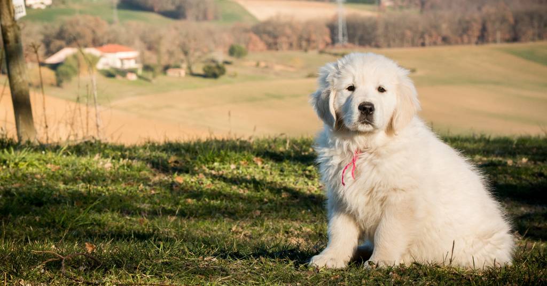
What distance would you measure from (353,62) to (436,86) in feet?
133

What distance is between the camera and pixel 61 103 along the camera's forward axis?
473 inches

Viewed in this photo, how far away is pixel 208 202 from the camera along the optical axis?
7.06 metres

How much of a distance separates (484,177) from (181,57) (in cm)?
4015

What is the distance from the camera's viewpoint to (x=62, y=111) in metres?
9.76

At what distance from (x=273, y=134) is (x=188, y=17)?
126 feet

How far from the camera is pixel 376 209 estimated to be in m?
4.05

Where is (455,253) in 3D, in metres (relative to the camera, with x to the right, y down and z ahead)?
(1.36, 0.82, 4.09)

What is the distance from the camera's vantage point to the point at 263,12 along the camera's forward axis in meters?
50.2

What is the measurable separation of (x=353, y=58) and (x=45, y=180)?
4.95 metres

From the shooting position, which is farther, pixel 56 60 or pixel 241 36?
pixel 241 36

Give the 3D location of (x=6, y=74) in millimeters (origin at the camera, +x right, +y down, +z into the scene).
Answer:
(-4822, -1236, 9938)

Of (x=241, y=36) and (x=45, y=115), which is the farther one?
(x=241, y=36)

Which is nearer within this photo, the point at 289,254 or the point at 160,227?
the point at 289,254

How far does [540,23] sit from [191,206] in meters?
45.9

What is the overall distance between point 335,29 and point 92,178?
39.8 meters

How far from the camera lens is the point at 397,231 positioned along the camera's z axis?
3924 mm

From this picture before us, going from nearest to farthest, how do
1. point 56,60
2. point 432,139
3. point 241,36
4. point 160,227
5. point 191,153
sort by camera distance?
point 432,139
point 160,227
point 191,153
point 56,60
point 241,36

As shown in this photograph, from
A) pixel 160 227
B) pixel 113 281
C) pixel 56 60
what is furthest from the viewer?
pixel 56 60

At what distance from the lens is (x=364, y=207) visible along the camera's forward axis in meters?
4.07

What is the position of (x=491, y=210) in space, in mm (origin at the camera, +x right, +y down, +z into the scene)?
(1685, 520, 4246)

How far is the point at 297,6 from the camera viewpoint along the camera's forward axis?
50.8 metres

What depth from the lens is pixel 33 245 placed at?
484cm
